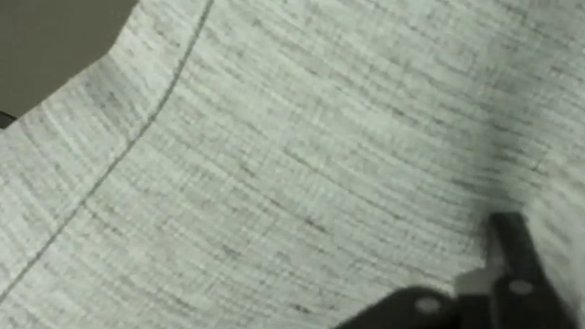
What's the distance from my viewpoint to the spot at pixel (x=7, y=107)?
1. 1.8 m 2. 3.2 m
1
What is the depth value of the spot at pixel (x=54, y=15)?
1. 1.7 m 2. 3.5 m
1
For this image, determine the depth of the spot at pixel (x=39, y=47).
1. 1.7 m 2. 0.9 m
1
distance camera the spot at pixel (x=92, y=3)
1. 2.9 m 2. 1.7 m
2
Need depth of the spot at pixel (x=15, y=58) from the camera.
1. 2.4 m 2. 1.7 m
2
